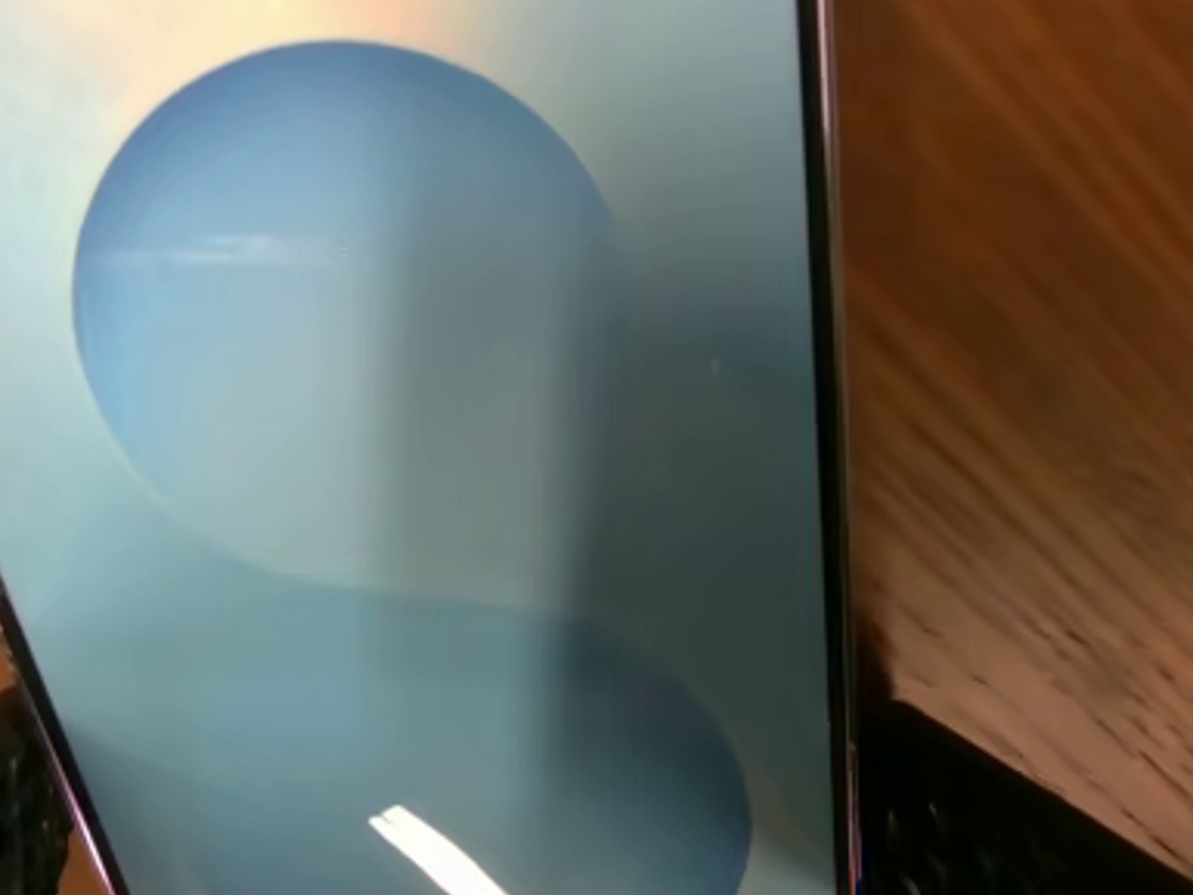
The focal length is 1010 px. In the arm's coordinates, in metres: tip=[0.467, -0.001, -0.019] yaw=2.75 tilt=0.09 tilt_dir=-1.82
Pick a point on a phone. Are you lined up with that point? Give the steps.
Phone: at (308, 122)
Going straight down, the gripper lands at: (470, 745)
Gap right in the picture ≈ -0.012 m
Gap up in the picture ≈ 0.058 m
Picture right, in the arm's axes = (cos(yaw), sin(yaw)) = (cos(2.75), sin(2.75)) = (-0.924, 0.382)
Picture up, in the arm's axes = (-sin(yaw), cos(yaw)) = (-0.382, -0.924)
Move = gap right × picture right + gap up × picture up = -0.012 × (-0.924, 0.382) + 0.058 × (-0.382, -0.924) = (-0.011, -0.058) m
Goal = tip + move = (0.467, -0.001) + (-0.011, -0.058) = (0.456, -0.059) m
Distance to move = √((-0.011)² + (-0.058)²) = 0.059 m
Lined up (within 0.02 m)? 0.059 ≥ 0.02, so no
